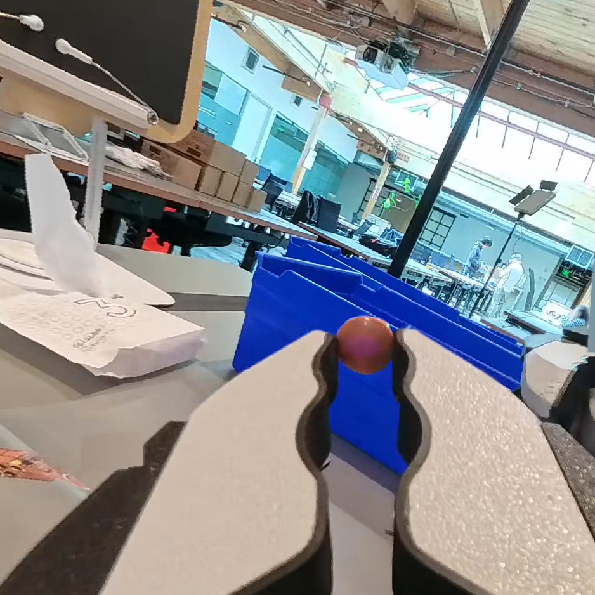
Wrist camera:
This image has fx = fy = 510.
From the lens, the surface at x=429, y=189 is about 163 cm away.
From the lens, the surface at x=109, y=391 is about 33 cm away.
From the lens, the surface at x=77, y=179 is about 211 cm away.
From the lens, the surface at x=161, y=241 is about 317 cm away.
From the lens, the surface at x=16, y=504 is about 17 cm away.
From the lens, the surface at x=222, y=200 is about 301 cm away.
